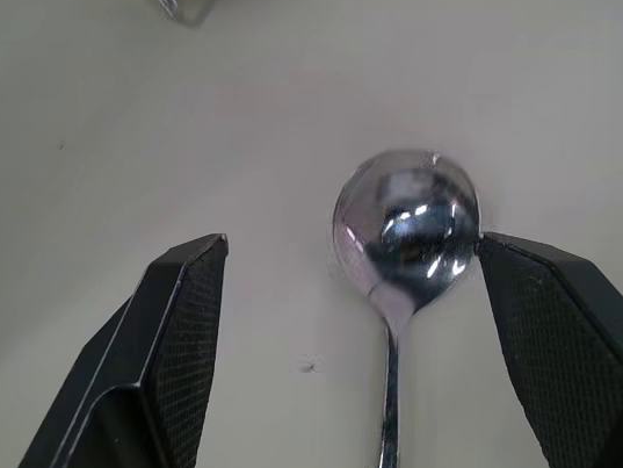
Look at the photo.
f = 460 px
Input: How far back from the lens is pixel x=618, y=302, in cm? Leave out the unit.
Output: 7.0
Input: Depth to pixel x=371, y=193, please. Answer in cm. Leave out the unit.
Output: 13.8
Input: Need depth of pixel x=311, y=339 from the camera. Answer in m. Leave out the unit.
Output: 0.139
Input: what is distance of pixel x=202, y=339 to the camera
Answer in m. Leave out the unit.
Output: 0.078
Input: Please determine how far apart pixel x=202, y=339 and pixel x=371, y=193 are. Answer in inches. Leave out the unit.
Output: 3.0
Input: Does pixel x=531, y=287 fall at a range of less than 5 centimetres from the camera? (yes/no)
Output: no
